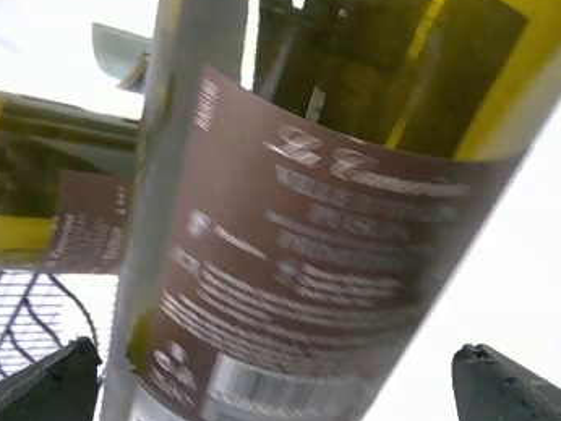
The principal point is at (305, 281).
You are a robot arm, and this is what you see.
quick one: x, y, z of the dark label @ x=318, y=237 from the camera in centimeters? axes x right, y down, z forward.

(0.2, -0.7, 10.3)

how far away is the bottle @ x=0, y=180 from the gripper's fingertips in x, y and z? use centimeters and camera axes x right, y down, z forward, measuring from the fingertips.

(-10.9, -5.7, 8.9)

